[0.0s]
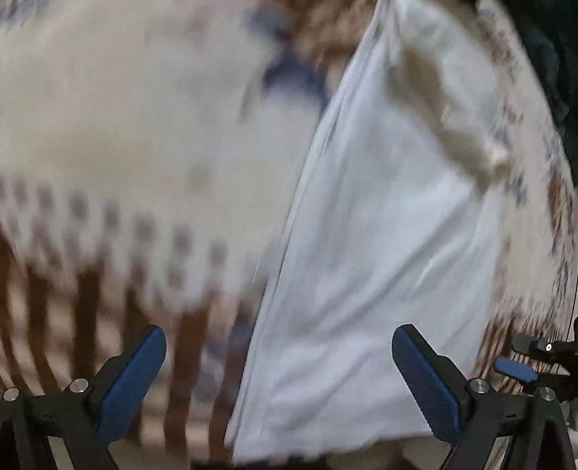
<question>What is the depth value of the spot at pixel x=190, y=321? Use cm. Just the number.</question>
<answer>14.9</answer>
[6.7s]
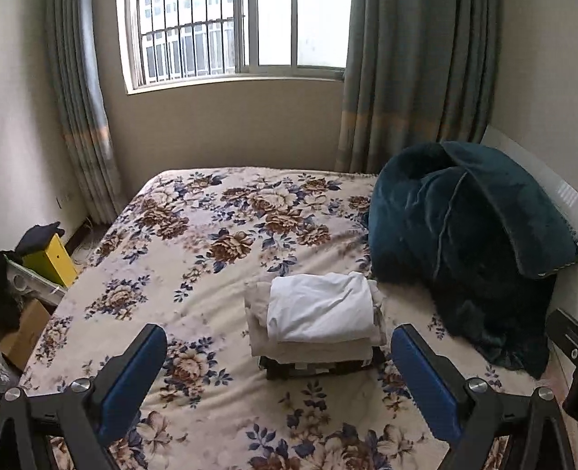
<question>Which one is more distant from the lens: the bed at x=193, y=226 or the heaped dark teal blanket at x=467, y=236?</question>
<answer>bed</answer>
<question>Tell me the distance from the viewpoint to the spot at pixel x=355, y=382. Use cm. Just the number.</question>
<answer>60.8</answer>
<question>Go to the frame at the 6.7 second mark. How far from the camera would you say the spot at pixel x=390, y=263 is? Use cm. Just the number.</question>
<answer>85.2</answer>
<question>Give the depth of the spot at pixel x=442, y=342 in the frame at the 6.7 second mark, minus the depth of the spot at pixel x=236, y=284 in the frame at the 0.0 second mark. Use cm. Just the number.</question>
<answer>52.6</answer>
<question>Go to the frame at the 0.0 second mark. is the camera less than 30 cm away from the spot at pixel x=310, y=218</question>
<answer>yes</answer>
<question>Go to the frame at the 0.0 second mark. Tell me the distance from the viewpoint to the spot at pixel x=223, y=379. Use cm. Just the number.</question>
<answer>15.5</answer>
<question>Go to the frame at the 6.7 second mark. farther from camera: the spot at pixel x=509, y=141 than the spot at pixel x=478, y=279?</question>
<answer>yes</answer>
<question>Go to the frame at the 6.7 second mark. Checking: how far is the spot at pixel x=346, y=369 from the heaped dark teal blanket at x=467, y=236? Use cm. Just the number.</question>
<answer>52.8</answer>
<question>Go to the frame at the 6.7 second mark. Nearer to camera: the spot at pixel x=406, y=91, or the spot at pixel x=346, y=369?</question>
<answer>spot at pixel x=346, y=369</answer>
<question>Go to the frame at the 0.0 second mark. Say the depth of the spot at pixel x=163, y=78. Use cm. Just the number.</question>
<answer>14.0</answer>
